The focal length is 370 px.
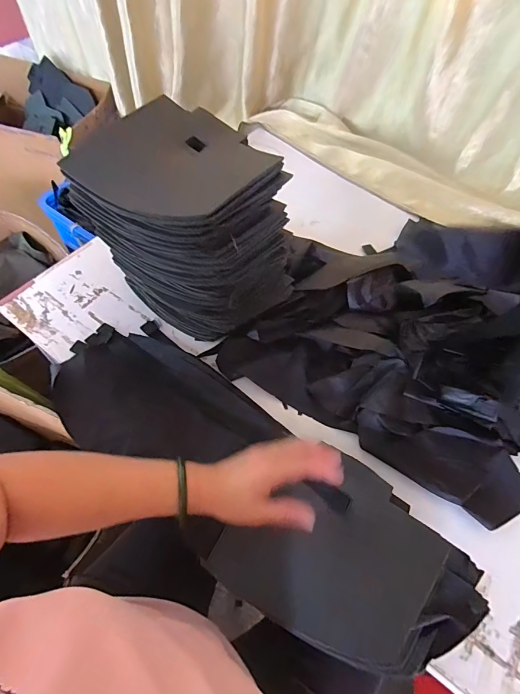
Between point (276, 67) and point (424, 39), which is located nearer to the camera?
point (424, 39)

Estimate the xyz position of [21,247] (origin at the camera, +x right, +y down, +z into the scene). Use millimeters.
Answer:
(-707, -293, 1098)

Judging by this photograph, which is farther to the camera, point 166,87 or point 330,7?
point 166,87

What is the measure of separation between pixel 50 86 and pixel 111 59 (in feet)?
1.35

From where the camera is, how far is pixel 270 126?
94.4 cm

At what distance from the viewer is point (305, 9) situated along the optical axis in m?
0.82

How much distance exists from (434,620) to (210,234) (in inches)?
19.03

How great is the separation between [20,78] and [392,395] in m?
1.88

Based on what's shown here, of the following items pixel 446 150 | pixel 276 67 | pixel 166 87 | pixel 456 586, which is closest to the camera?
pixel 456 586

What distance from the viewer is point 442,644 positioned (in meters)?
0.39

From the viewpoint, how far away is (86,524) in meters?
0.36

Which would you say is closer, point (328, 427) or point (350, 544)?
point (350, 544)

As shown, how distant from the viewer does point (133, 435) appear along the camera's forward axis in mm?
472

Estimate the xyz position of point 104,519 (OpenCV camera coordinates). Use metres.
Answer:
(-0.153, 0.170, 0.365)

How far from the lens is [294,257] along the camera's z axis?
0.64 metres

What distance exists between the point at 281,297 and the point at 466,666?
0.52m

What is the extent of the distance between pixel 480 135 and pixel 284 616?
94.2 centimetres

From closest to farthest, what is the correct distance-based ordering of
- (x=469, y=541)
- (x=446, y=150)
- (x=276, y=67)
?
(x=469, y=541) < (x=446, y=150) < (x=276, y=67)

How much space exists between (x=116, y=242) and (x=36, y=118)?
4.306ft

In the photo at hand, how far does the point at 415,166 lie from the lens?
2.896ft

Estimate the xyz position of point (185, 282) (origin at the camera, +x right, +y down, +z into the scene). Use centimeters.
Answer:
(-10.3, -8.9, 51.3)

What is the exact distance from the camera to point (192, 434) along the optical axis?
506 millimetres

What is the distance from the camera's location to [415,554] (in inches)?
16.22
